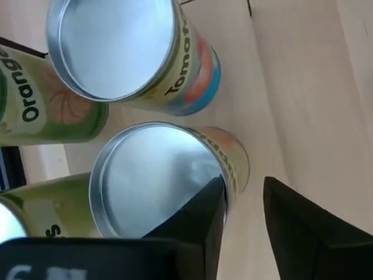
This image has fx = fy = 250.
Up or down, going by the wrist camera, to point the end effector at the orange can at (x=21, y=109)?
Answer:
up
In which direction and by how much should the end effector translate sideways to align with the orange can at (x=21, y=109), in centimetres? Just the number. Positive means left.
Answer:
13
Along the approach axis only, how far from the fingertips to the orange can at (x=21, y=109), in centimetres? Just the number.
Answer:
5
